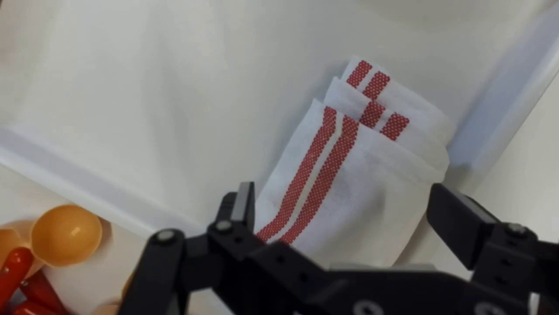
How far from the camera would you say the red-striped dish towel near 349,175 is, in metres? around 0.197 metres
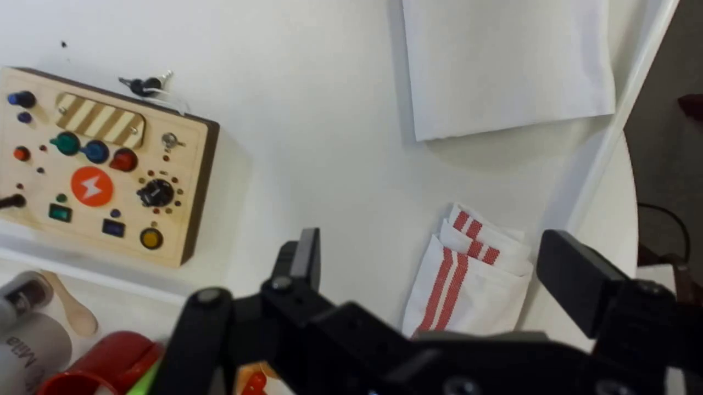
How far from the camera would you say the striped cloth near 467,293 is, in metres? around 0.382 metres
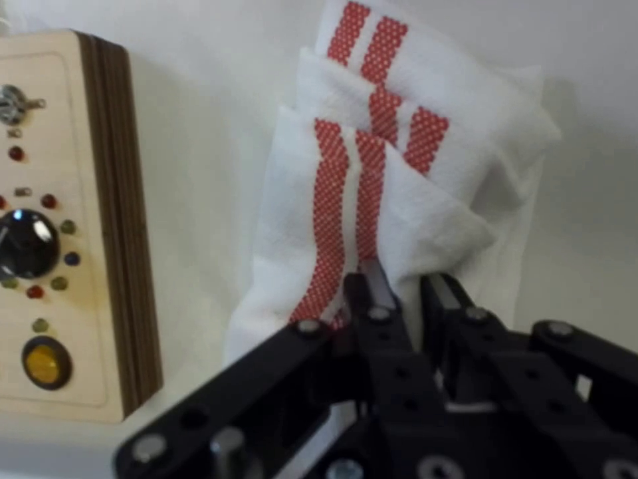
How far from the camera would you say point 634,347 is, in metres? around 0.176 metres
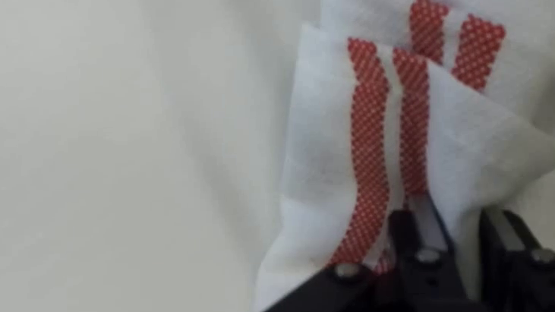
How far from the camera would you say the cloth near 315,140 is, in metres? around 0.165 metres
